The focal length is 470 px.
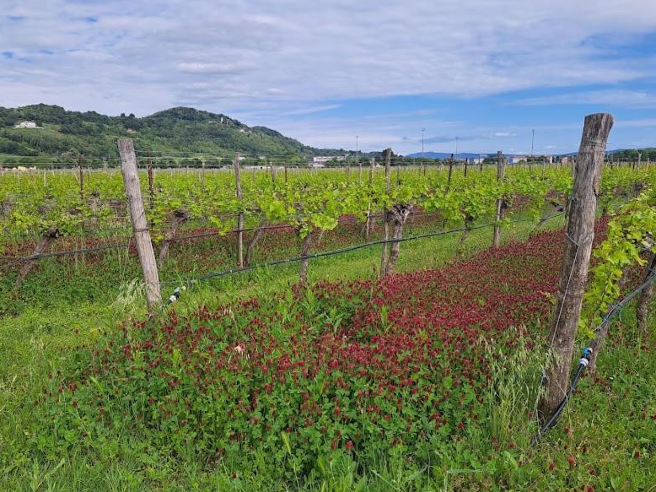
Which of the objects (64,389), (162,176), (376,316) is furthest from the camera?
(162,176)

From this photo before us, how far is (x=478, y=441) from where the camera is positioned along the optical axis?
11.2 feet

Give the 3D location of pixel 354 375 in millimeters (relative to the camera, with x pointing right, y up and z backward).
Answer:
(214, -1048, -3816)

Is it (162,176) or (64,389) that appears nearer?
(64,389)

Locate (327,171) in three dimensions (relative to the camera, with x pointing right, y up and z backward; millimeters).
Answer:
(-44, 6198, -39555)

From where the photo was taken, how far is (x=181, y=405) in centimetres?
373

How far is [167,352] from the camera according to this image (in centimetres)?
423

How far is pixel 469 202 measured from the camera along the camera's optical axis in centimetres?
1236

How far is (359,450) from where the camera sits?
11.5 feet

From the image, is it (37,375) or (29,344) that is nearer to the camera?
(37,375)

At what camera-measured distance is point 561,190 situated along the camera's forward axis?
15345mm

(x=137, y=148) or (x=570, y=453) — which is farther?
(x=137, y=148)

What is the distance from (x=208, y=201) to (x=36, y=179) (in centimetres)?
2193

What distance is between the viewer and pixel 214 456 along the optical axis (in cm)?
358

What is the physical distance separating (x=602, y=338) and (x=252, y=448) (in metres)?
3.70

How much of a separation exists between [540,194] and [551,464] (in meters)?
13.0

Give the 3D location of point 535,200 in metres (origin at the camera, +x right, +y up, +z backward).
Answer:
(6.64, 1.46, -15.22)

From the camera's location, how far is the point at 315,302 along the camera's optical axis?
17.3 feet

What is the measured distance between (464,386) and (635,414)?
1629mm

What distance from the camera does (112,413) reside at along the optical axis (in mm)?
3820

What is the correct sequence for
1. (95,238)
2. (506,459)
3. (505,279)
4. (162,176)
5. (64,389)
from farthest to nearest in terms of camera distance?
(162,176), (95,238), (505,279), (64,389), (506,459)

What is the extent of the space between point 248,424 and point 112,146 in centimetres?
8021

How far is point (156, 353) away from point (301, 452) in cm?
184
